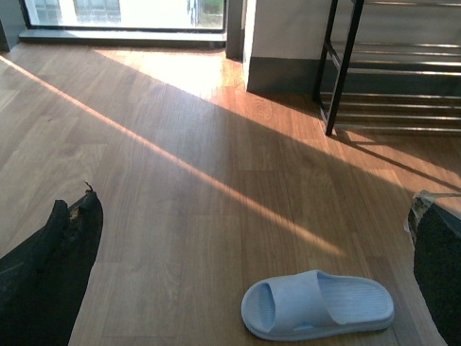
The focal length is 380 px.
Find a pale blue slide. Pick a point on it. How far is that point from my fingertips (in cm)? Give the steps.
Where the fingertips would meet: pixel (251, 205), depth ≈ 10.2 cm
Pale blue slide: pixel (314, 304), depth ≈ 55.9 cm
Forward = object depth - fingertip depth = 55.9 - 10.2 = 45.7 cm
Right of the fingertips ≈ 13.5 cm
Down from the fingertips ≈ 24.5 cm
Distance = √(forward² + right² + down²) = √(45.7² + 13.5² + 24.5²) = 53.6 cm
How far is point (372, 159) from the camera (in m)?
0.91
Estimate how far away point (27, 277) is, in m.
0.07
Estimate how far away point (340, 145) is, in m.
0.96
